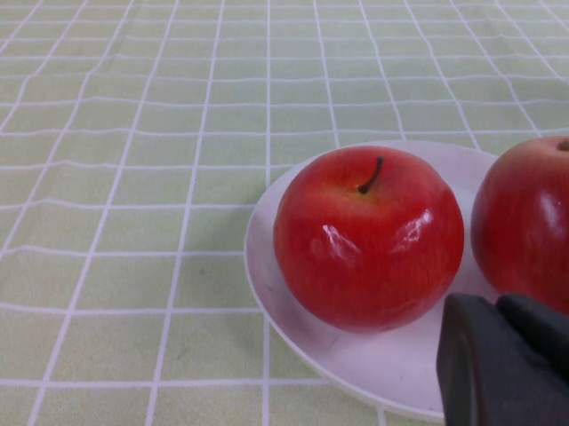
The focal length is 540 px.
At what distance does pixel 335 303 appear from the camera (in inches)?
8.49

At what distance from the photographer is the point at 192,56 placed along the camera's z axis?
476 millimetres

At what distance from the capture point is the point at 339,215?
8.31 inches

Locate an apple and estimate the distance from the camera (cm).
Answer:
(368, 235), 20.6 cm

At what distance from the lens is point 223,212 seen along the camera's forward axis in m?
0.322

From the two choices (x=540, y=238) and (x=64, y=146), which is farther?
(x=64, y=146)

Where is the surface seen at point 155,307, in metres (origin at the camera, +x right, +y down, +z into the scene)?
(-0.063, 0.044, 0.269)

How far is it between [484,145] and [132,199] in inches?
9.38

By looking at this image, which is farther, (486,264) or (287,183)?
(287,183)

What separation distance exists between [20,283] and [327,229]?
0.172 meters

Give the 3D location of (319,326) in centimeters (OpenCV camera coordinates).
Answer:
(1.8, 5.1, 25.6)

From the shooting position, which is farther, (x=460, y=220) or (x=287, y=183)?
(x=287, y=183)

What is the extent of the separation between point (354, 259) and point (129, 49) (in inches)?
14.46

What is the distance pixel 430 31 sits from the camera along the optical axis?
1.686ft

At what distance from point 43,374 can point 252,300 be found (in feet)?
0.330

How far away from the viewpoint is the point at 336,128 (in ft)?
1.278

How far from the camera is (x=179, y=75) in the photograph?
449 mm

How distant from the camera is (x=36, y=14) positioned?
549mm
